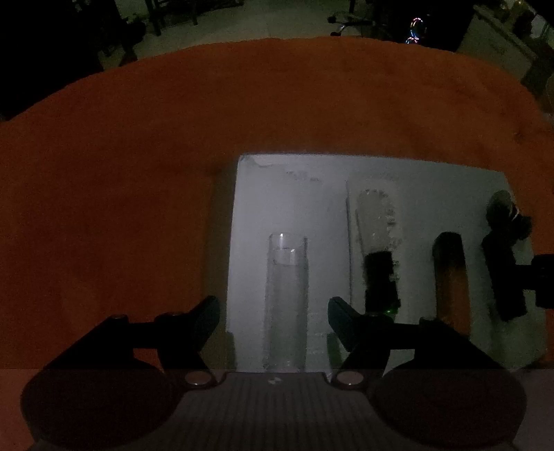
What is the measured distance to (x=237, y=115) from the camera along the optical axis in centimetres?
31.3

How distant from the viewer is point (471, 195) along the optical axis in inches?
8.94

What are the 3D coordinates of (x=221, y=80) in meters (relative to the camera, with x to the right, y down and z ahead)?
(-0.083, -0.258, 0.347)

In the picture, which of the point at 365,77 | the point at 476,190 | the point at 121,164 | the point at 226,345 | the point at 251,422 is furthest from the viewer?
the point at 365,77

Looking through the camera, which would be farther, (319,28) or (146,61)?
(319,28)

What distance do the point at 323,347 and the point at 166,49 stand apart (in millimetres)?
1981

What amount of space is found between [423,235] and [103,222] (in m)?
0.35

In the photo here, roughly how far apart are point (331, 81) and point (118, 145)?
1.103 feet

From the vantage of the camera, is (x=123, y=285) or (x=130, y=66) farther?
(x=130, y=66)

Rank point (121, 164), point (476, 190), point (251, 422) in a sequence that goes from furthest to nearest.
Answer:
point (121, 164)
point (476, 190)
point (251, 422)

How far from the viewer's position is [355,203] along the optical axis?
0.747 feet

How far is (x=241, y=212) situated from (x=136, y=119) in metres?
0.26

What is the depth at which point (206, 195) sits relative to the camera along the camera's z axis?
26.7cm

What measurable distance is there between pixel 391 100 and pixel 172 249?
14.62 inches

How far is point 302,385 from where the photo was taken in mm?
57

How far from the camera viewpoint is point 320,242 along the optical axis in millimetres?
216

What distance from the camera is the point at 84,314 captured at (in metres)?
0.22

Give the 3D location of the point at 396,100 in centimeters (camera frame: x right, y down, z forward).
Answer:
(19.4, -22.3, 32.6)

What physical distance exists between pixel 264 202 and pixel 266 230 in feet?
0.09

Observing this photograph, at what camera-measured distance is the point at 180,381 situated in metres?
0.06

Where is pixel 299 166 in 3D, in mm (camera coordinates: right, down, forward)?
(26, -75, 247)

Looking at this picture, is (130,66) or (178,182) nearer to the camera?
(178,182)

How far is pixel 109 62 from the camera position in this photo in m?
1.17
